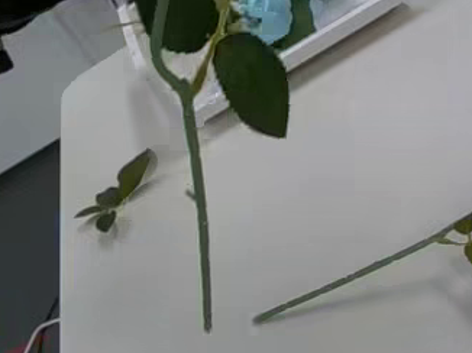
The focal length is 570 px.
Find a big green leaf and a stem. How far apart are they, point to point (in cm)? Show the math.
Big green leaf: at (254, 83), depth ≈ 26.0 cm
Stem: at (442, 233), depth ≈ 43.5 cm
Difference across the image ≈ 17.1 cm
Depth difference = 43.5 − 26.0 = 17.5 cm
Total distance = √(difference across the image² + depth difference²) = √(17.1² + 17.5²) = 24.5 cm
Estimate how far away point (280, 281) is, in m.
0.512
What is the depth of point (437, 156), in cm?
52.6
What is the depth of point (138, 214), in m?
0.688
